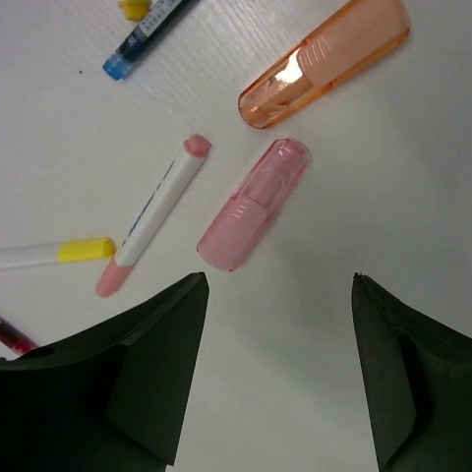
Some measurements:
**After an up-down flip of the picture, where would the pink-capped pen at (x=152, y=216) sit relative to the orange highlighter at (x=324, y=61): left or right?**
left

**With the camera turned upside down around its lens axis, which side of the pink-capped pen at (x=152, y=216) would the pink highlighter at (x=254, y=204) be on, left or right?**
left

